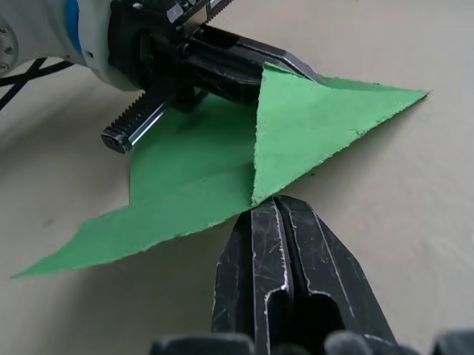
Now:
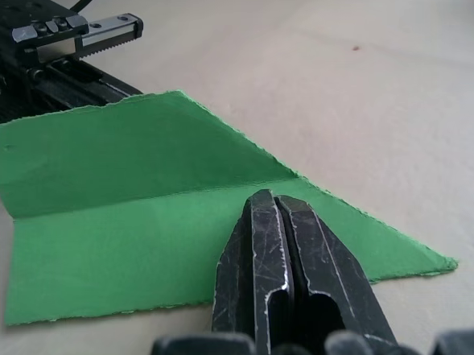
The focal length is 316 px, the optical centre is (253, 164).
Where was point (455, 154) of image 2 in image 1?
[415, 63]
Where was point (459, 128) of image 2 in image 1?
[420, 46]
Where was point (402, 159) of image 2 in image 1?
[378, 71]
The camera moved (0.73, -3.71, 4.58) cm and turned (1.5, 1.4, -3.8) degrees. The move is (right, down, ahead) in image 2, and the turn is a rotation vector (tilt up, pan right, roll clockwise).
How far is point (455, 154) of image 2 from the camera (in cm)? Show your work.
Same point in image 1: (415, 63)
Lens distortion: small
Corrected for the turn = (415, 63) rotated by (-1.5, -1.4, 3.8) degrees = (410, 84)
Parallax in y = 84 − 154 = -70 px
Pixels from centre = 84 − 164 = -80 px
Depth = (focal length × move down − pixels from centre × move ahead) / parallax = (316 × (-3.71) − (-80) × 4.58) / (-70) = (-1172.36 − (-366.4)) / (-70) = -805.96 / (-70) = 11.5 cm
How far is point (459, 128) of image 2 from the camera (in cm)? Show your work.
Same point in image 1: (420, 46)
Lens distortion: small
Corrected for the turn = (420, 46) rotated by (-1.5, -1.4, 3.8) degrees = (416, 68)
Parallax in y = 68 − 128 = -60 px
Pixels from centre = 68 − 164 = -96 px
Depth = (focal length × move down − pixels from centre × move ahead) / parallax = (316 × (-3.71) − (-96) × 4.58) / (-60) = (-1172.36 − (-439.68)) / (-60) = -732.68 / (-60) = 12.2 cm
